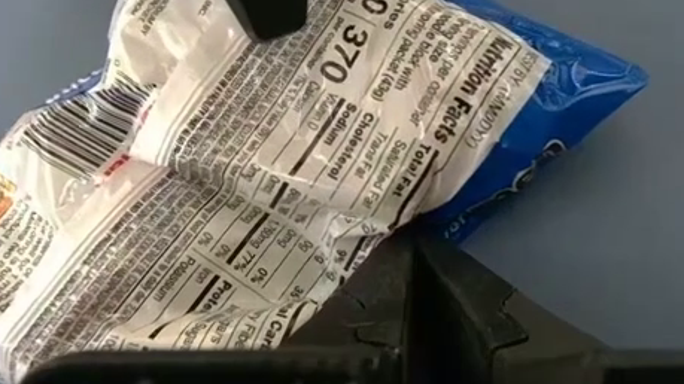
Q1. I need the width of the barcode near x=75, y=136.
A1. 2.3cm wide.

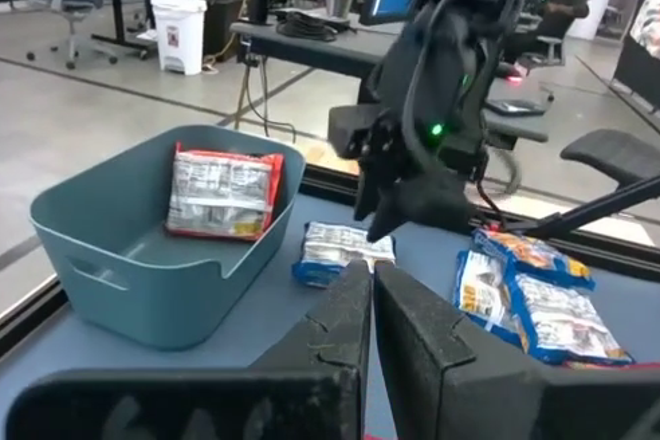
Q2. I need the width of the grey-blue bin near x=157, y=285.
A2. 27.4cm wide.

